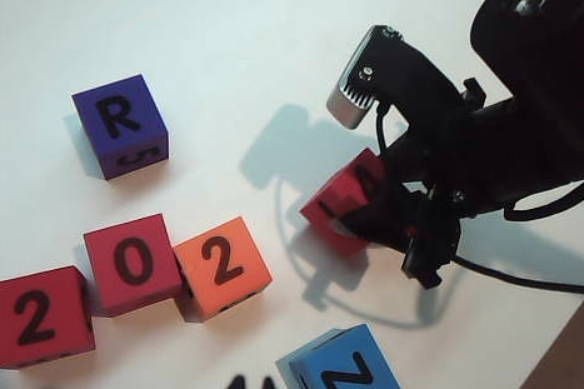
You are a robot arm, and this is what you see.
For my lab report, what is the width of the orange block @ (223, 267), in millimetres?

52 millimetres

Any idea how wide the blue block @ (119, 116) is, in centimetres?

5.0 centimetres

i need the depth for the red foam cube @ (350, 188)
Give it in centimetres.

39.0 centimetres

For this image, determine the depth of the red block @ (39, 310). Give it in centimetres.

34.6 centimetres

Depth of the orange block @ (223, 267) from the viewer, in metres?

0.378 metres

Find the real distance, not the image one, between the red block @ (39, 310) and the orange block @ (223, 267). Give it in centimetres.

11.3 centimetres

